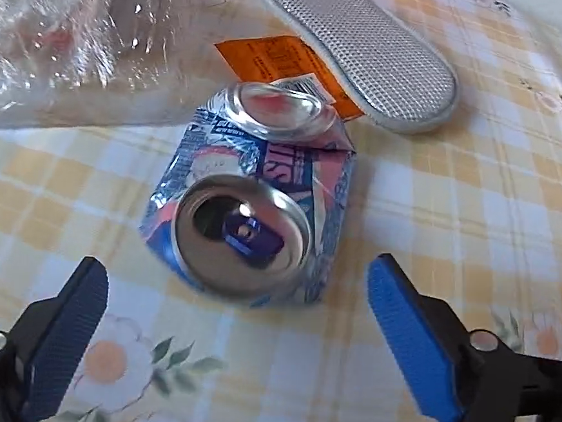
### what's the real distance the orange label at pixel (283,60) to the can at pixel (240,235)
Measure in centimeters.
13.4

